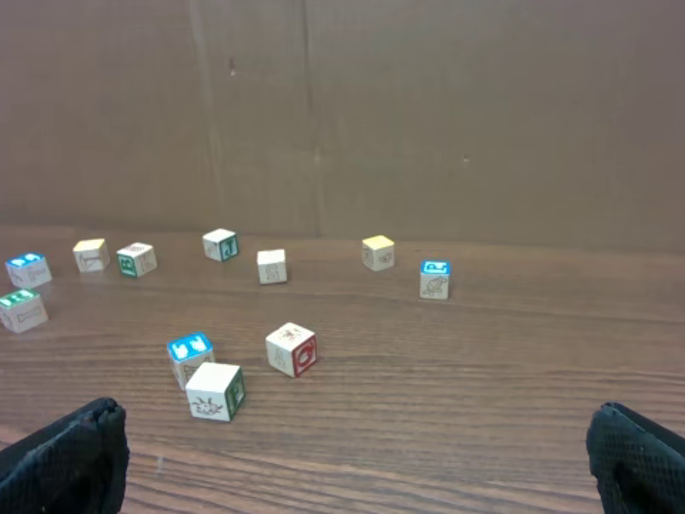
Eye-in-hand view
<question>How far off are the gripper fingertips from the pale wooden cube at pixel (x=216, y=387) in mm? Roughly is fine.</question>
<answer>269</answer>
